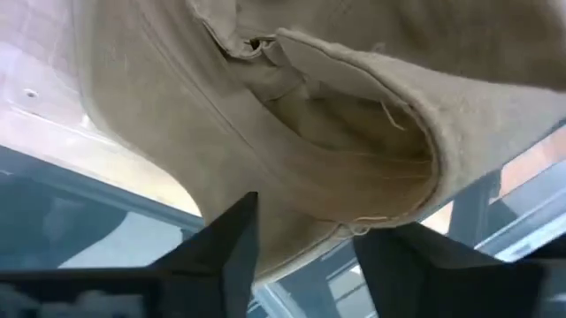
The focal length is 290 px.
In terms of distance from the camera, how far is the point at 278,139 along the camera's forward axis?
155 millimetres

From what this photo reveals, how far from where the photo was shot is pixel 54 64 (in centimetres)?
15.9

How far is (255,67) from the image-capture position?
6.29 inches

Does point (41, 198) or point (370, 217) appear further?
point (41, 198)

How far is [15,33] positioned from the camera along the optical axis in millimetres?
146

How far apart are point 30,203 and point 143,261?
108mm

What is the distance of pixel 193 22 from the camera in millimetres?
153

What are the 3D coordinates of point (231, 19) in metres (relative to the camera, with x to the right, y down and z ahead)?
(-0.027, -0.075, 0.154)

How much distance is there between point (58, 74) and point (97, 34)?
36 mm

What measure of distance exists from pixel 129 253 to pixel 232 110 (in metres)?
0.20

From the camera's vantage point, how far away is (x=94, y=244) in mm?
254

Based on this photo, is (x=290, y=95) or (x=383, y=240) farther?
(x=290, y=95)

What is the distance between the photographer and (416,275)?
0.205 feet

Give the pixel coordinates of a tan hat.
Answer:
[336,115]

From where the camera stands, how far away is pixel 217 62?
160mm

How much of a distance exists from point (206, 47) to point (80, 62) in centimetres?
7.1

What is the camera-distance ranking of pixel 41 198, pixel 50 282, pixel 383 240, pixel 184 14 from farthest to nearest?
pixel 41 198 → pixel 184 14 → pixel 383 240 → pixel 50 282

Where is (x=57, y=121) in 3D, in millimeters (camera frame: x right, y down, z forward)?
(-142, -24, 180)
